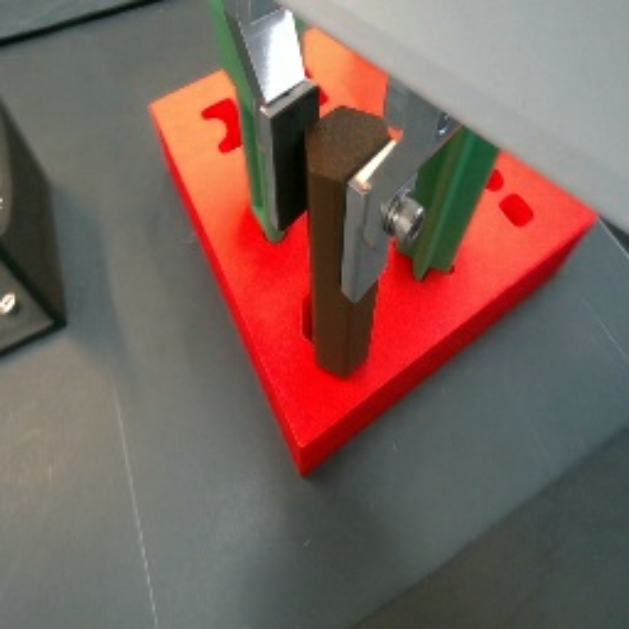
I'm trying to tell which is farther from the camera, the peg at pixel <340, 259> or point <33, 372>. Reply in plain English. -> Looks like point <33, 372>.
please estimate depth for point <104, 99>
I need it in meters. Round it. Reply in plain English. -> Point <104, 99> sits about 0.37 m away.
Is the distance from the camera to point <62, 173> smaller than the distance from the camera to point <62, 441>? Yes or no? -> no
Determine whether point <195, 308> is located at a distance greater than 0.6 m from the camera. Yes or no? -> no
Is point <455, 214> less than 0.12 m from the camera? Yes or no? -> no
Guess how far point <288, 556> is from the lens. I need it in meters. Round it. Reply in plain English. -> It's about 0.22 m away.
